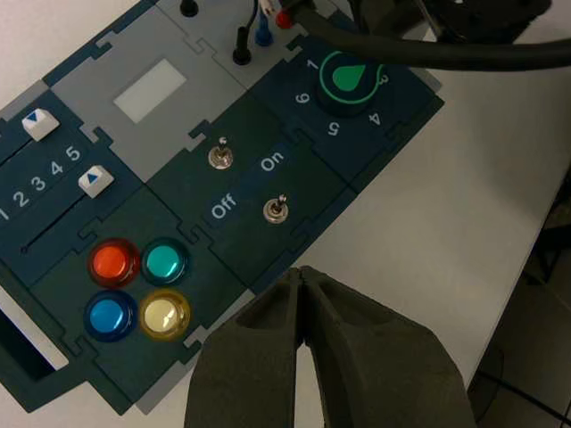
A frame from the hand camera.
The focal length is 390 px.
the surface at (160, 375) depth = 24 cm.
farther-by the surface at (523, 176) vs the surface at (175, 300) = 14 cm.
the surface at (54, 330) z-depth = 24 cm.
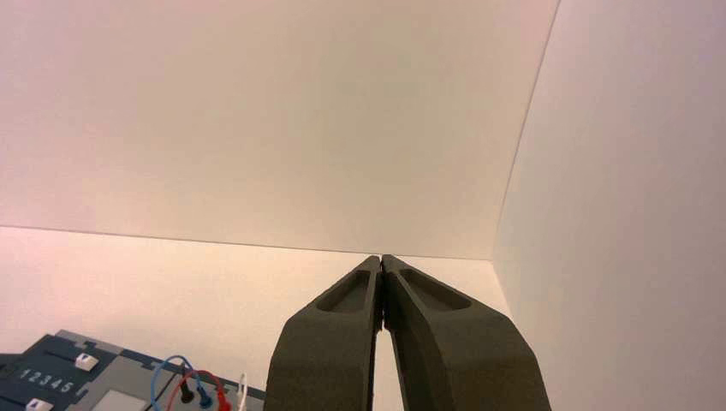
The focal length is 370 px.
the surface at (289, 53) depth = 58 cm.
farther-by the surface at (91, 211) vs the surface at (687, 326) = 43 cm.
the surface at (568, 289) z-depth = 48 cm.
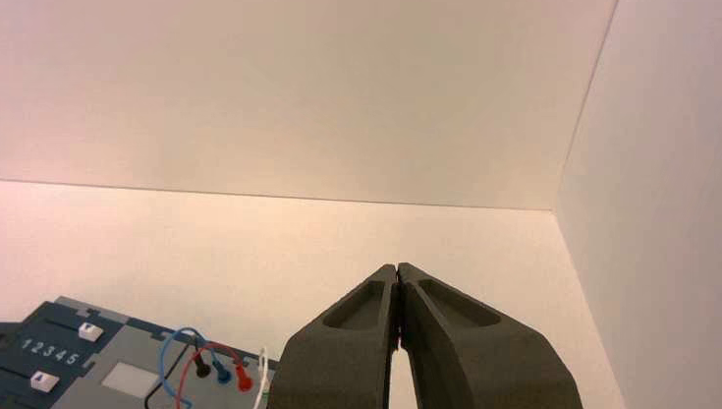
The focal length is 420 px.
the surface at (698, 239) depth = 37 cm.
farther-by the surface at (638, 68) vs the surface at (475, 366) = 41 cm.
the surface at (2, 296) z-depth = 59 cm.
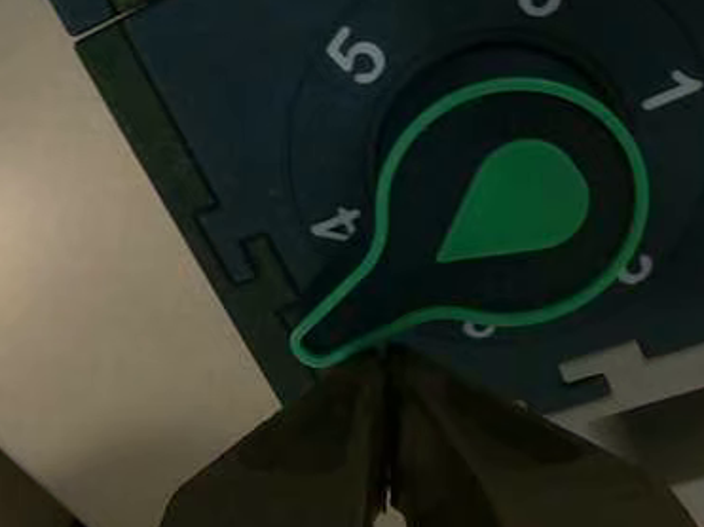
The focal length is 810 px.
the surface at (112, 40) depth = 14 cm.
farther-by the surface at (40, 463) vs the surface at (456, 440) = 21 cm.
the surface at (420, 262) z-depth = 13 cm.
